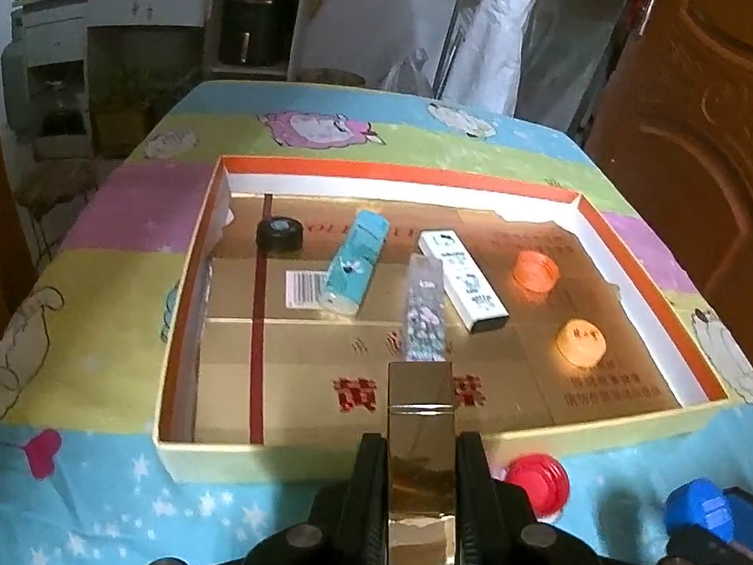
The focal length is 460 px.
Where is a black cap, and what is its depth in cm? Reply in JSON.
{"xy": [280, 235], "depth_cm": 26.6}
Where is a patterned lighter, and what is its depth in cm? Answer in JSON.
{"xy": [427, 317], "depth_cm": 23.4}
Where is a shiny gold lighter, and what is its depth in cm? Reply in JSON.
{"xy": [421, 449], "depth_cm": 11.7}
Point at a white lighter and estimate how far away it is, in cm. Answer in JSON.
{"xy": [464, 281], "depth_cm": 27.2}
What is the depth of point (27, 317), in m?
0.189
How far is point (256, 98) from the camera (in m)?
0.479
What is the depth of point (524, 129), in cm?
60.2
